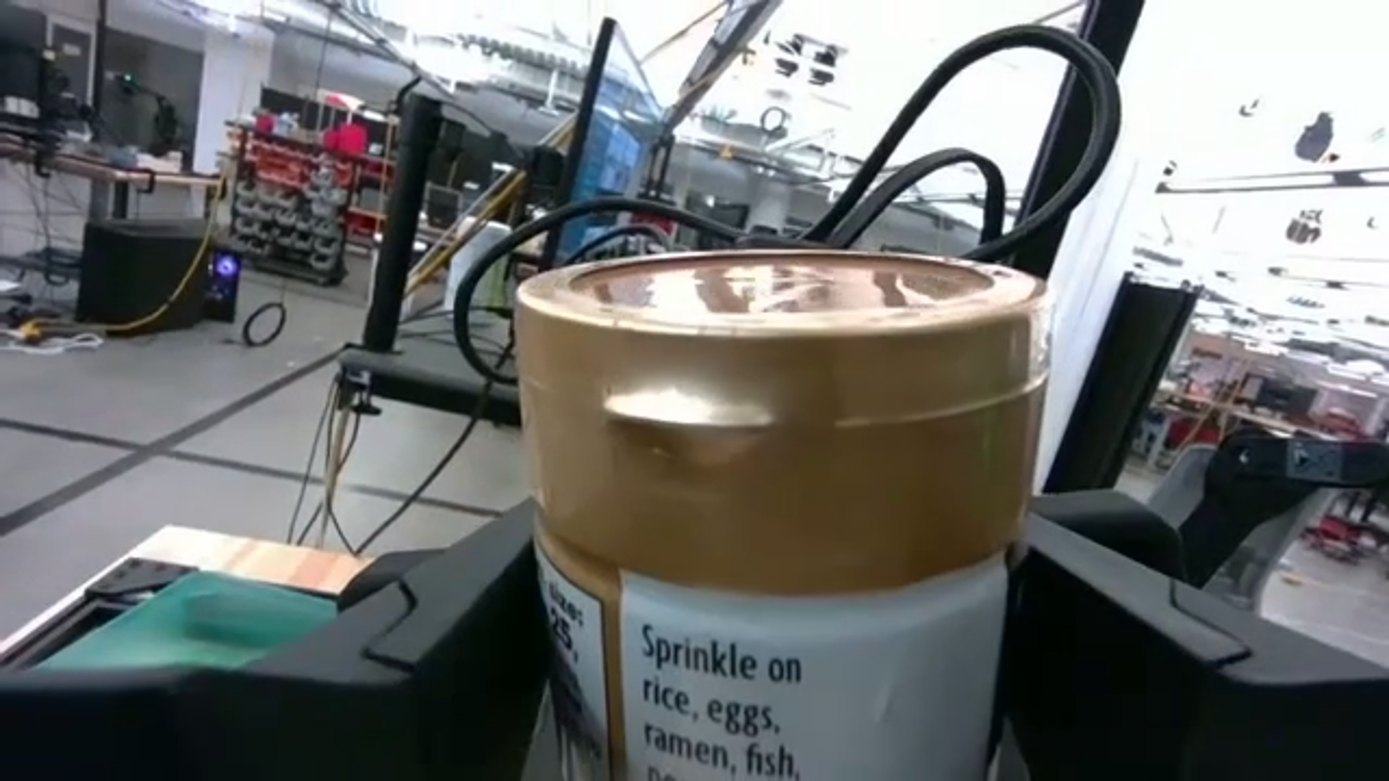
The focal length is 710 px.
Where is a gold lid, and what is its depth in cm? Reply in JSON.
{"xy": [760, 387], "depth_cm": 5.3}
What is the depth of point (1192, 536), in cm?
70.5
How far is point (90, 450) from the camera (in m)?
2.459
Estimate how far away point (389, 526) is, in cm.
248.7
